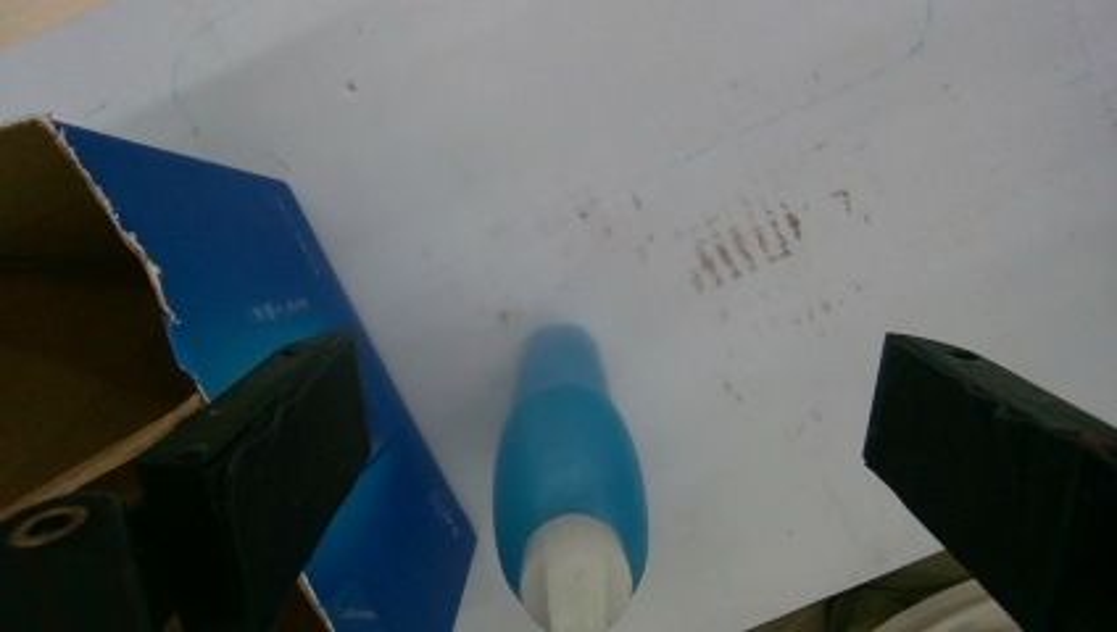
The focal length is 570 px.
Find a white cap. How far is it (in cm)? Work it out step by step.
Pixel: (575, 578)
Edges: (522, 572), (630, 572)
Apparent size = 630 - 522 = 108 px
Physical size ~ 3.1 cm
Depth = focal length * physical size / apparent size = 570 * 3.1 / 108 = 16.4 cm
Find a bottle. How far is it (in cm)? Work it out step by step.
Pixel: (567, 485)
Edges: (496, 479), (641, 479)
Apparent size = 641 - 496 = 145 px
Physical size ~ 4.9 cm
Depth = focal length * physical size / apparent size = 570 * 4.9 / 145 = 19.3 cm
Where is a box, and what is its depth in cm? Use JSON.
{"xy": [169, 277], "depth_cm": 18.8}
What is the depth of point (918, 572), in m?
0.491
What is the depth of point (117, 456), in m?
0.184
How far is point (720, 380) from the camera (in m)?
0.354
